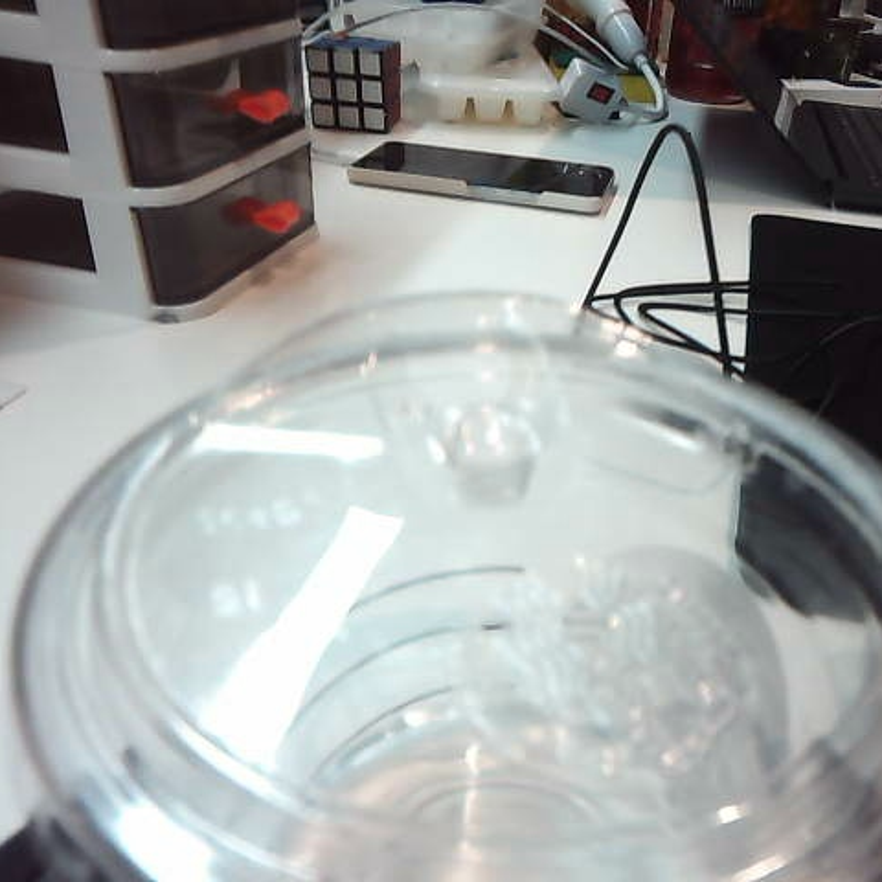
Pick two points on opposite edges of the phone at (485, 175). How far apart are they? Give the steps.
Physical size ≈ 16.6 cm
Edge pixels: (356, 159), (612, 191)
Size in the image = √((612 − 356)² + (191 − 159)²) = 258 px
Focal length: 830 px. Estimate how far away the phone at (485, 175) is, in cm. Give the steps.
Distance from the camera = focal length × physical size ÷ size in the image = 830 × 16.6 ÷ 258 = 53.4 cm
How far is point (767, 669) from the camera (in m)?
0.223
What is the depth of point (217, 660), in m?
0.214
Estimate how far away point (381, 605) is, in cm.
23.5
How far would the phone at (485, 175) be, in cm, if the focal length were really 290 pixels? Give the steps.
Distance from the camera = focal length × physical size ÷ size in the image = 290 × 16.6 ÷ 258 = 18.7 cm
